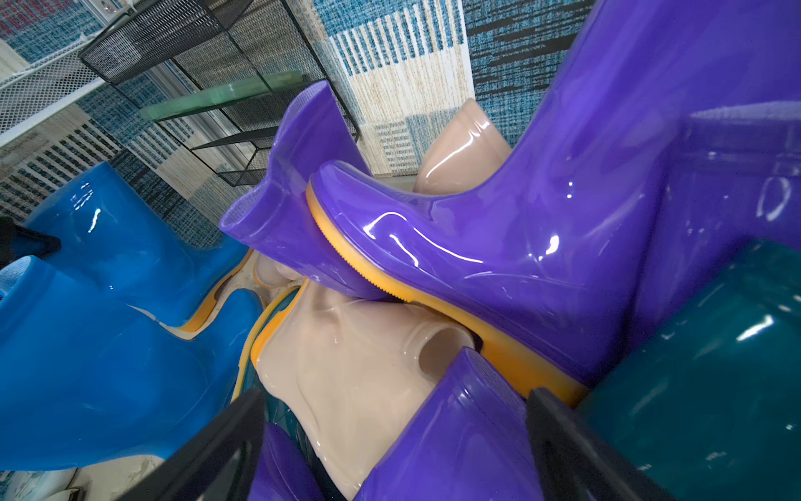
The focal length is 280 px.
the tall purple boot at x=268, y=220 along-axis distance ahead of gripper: 10.4 centimetres
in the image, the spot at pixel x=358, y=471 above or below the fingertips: below
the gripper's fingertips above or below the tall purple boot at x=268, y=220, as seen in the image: below
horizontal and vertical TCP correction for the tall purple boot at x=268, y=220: 8.3 centimetres to the left / 2.3 centimetres up
